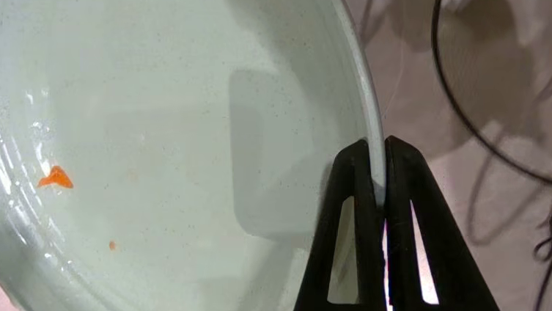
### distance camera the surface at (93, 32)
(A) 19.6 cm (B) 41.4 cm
(A)

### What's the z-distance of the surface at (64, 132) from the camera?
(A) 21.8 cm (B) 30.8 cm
(A)

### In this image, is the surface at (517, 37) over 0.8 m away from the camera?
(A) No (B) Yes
(A)

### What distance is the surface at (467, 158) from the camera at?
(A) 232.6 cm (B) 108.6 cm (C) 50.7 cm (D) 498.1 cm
(C)

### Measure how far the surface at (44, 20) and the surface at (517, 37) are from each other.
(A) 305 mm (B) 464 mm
(B)

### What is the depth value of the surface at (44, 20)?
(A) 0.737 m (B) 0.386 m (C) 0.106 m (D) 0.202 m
(D)

